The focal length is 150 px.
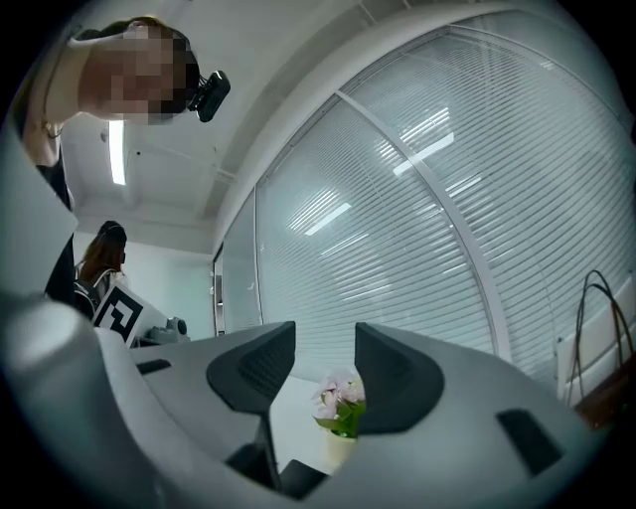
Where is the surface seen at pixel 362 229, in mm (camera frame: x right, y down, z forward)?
(158, -82, 541)

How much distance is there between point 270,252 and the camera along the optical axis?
95.8 cm

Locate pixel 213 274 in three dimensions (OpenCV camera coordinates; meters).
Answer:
(-1.935, 0.432, 2.385)

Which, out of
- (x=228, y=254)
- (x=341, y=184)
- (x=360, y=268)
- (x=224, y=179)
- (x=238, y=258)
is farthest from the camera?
(x=224, y=179)

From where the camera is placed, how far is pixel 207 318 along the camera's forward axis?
211.2 centimetres

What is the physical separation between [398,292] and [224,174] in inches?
107.87

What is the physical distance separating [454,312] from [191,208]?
3622 millimetres

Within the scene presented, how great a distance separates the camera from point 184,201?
7.049ft

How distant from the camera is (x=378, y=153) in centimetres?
52.9

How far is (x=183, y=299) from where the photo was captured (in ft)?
6.43

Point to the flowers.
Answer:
(342, 398)

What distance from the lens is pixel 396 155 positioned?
1.549 feet

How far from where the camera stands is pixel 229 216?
1812 millimetres

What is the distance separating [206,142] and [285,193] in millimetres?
1841

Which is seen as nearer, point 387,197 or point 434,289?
point 434,289

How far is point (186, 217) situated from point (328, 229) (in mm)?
3288

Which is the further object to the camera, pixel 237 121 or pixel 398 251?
pixel 237 121

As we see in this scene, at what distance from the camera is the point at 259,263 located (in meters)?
1.04
